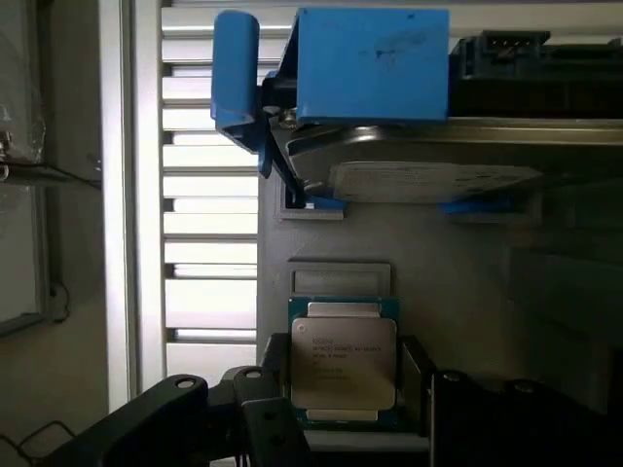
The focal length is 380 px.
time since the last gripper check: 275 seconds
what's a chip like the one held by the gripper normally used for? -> it runs a computer's instructions and does its calculations.
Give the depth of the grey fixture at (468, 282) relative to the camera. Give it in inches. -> 8.6 inches or so.
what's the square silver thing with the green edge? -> a computer processor
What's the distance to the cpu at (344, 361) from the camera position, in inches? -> 5.4 inches.
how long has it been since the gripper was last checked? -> it's been 275 seconds since the last gripper check.
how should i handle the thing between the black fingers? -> hold it gently by its edges and keep off the contacts underneath.
